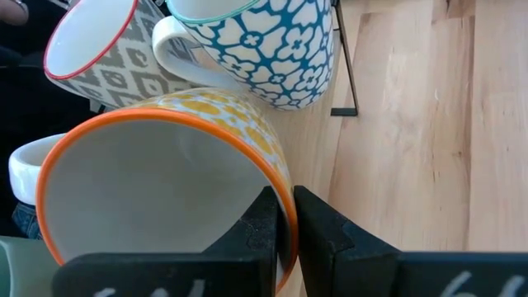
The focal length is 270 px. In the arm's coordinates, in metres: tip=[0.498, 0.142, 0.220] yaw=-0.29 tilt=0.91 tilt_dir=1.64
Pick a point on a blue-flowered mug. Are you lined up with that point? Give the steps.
Blue-flowered mug: pixel (265, 37)
Going straight down, the gripper lands at: (287, 195)
Error right in the picture ≈ -0.003 m
Error up in the picture ≈ 0.076 m
Picture right, in the arm's axes = (cos(yaw), sin(yaw)) = (cos(-0.29), sin(-0.29)) = (0.958, -0.286)
Picture up, in the arm's axes = (-sin(yaw), cos(yaw)) = (0.286, 0.958)
Move = error right · picture right + error up · picture up = -0.003 · (0.958, -0.286) + 0.076 · (0.286, 0.958) = (0.019, 0.074) m
New position = tip + move = (0.498, 0.142) + (0.019, 0.074) = (0.517, 0.216) m
Length of the move = √(0.019² + 0.074²) = 0.076 m
Lined up (within 0.02 m)? 0.076 ≥ 0.02, so no
